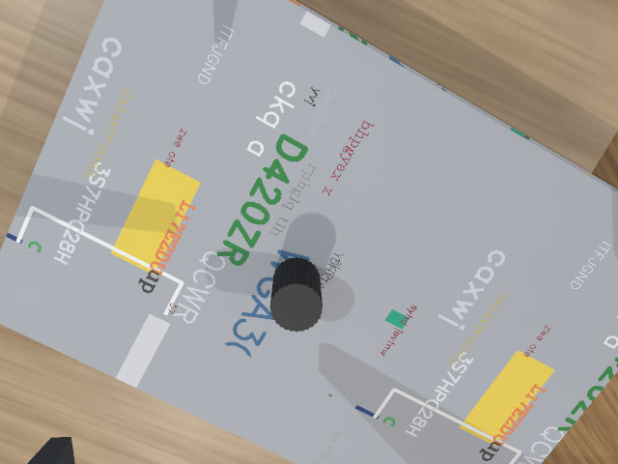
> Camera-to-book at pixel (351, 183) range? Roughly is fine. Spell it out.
Twenty centimetres
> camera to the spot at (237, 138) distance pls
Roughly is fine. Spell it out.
Twenty centimetres
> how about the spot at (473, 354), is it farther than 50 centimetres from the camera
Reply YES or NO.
NO
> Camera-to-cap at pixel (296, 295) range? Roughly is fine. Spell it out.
Nineteen centimetres
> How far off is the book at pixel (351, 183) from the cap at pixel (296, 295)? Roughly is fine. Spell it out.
Four centimetres
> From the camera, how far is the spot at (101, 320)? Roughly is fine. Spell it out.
Twenty-two centimetres
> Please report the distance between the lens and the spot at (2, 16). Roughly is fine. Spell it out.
Twenty-one centimetres
